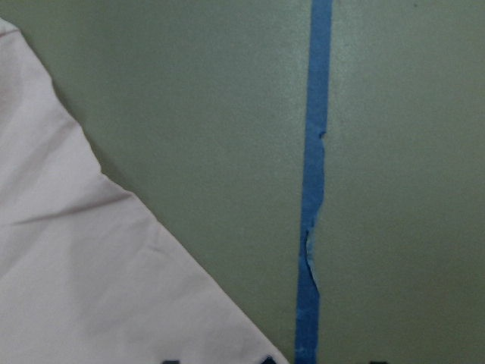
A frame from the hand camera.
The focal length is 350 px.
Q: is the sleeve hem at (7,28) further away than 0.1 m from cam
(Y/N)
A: Y.
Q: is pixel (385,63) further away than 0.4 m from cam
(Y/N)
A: N.
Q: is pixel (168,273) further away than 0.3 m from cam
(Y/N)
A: N.
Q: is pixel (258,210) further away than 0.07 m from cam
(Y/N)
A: Y.
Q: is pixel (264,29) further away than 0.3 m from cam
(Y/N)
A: N.
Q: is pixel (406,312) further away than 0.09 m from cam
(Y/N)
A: Y.
